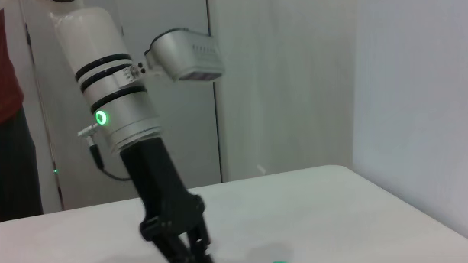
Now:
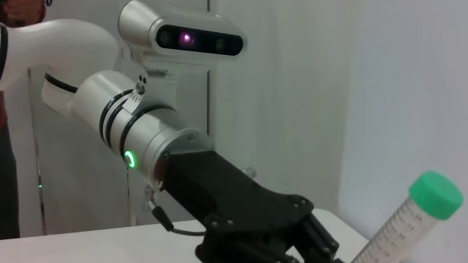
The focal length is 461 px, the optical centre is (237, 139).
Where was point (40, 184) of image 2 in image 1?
[55, 169]
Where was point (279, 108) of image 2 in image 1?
[285, 71]
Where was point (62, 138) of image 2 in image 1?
[72, 122]
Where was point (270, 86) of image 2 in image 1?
[274, 48]
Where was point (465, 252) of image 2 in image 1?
out of view
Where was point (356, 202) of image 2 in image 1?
[370, 152]
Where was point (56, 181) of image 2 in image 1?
[71, 164]
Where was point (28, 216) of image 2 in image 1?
[48, 201]
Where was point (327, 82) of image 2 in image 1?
[332, 37]
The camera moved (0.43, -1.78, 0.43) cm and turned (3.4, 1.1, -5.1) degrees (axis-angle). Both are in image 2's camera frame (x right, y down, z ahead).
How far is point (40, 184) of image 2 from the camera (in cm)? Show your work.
In image 1: (55, 169)
Lens distortion: small
With the camera's turn undone = (55, 169) rotated by (-3.4, -1.1, 5.1) degrees = (41, 180)
Parallax in y = 180 - 184 = -4 px, too small to triangulate
Estimated depth ≈ 220.5 cm
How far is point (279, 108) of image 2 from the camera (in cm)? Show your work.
In image 1: (285, 71)
Lens distortion: small
With the camera's turn undone = (285, 71) rotated by (-3.4, -1.1, 5.1) degrees = (280, 103)
Parallax in y = 103 - 108 = -5 px, too small to triangulate
Estimated depth ≈ 150.6 cm
